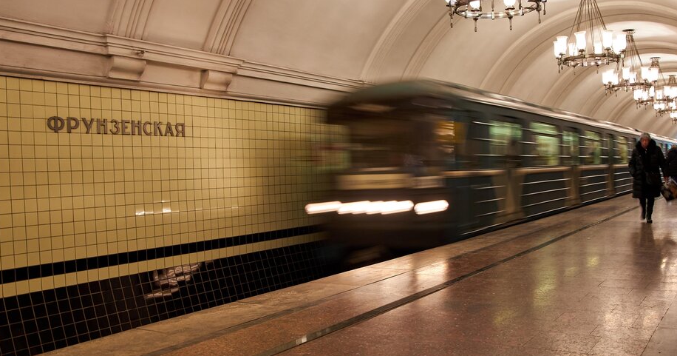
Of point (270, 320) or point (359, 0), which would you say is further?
point (359, 0)

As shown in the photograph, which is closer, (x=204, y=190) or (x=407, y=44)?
(x=204, y=190)

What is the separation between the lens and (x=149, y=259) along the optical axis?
6.56m

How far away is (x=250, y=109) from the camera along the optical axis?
788 centimetres

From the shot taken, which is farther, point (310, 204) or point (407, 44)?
point (407, 44)

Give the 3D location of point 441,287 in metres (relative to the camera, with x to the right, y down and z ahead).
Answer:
(0.88, 0.93, 4.88)

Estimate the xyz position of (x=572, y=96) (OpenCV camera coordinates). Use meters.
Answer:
(8.35, -2.91, 20.36)

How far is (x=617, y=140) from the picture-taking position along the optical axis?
14949 millimetres

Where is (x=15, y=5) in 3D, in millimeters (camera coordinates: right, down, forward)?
(-2872, -1535, 5473)

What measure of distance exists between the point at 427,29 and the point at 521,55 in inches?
197

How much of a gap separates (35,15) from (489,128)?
17.9ft

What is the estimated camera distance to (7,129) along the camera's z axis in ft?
17.7

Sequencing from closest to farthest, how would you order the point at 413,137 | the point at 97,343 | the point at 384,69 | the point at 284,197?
the point at 97,343, the point at 413,137, the point at 284,197, the point at 384,69

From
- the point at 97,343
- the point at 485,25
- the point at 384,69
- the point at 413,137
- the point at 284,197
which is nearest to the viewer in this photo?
the point at 97,343

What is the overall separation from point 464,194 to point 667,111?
17996mm

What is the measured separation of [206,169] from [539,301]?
441 cm

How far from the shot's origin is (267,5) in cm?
768

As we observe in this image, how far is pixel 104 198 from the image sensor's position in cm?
615

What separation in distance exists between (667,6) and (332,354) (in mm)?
13283

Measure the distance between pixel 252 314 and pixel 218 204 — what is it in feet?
10.8

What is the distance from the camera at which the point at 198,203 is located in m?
7.15

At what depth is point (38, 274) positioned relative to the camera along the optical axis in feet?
18.3

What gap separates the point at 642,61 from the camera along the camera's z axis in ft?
67.7
